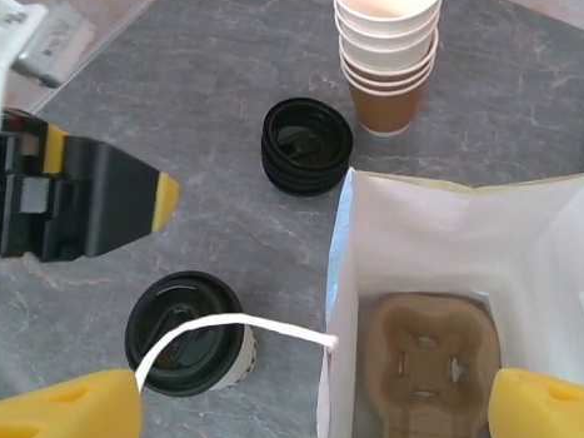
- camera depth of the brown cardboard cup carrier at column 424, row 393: 39.3cm
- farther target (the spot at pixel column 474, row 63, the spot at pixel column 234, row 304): The spot at pixel column 474, row 63
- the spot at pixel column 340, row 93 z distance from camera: 56.0cm
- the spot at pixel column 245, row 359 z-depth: 40.7cm
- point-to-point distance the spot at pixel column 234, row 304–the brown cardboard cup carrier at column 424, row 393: 17.1cm
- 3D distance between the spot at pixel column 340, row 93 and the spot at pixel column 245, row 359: 31.7cm
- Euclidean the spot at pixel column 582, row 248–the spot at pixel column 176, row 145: 44.6cm
